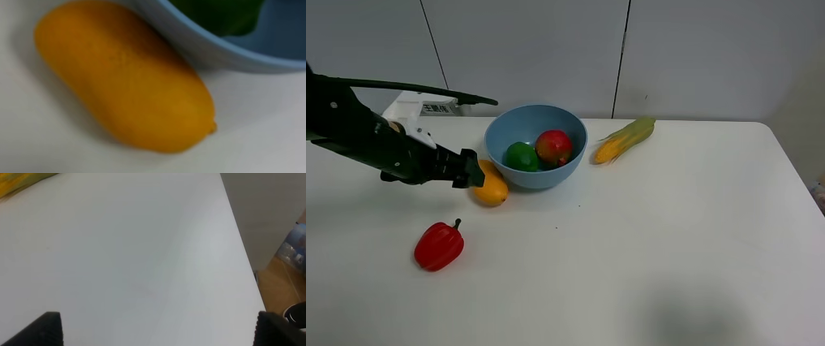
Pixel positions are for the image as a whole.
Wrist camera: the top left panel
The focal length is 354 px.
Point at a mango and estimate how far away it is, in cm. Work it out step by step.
Position in the image: (124, 75)
Edges: (57, 7), (194, 145)
Apparent span = √((194 − 57)² + (145 − 7)²) = 194 px
Physical span ≈ 10.2 cm
Distance from the camera = focal length × physical span ÷ apparent span = 354 × 10.2 ÷ 194 = 18.6 cm
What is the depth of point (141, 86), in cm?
17.7
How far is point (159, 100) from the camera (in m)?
0.18
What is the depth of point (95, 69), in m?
0.18
